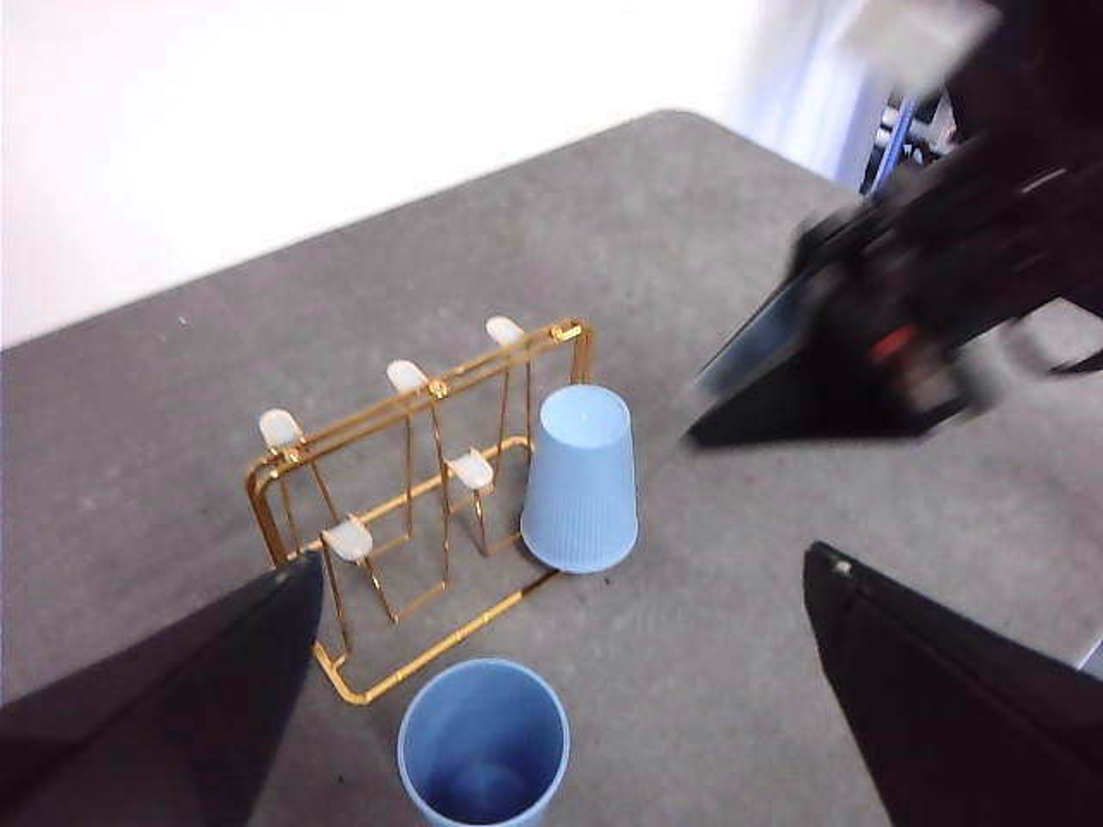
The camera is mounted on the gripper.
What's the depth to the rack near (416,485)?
Its depth is about 63.4 centimetres.

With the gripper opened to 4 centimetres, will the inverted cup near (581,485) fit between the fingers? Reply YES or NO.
NO

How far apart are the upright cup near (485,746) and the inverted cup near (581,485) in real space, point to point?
About 16.4 centimetres, straight-line.

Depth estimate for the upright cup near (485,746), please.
It's about 46.2 centimetres away.

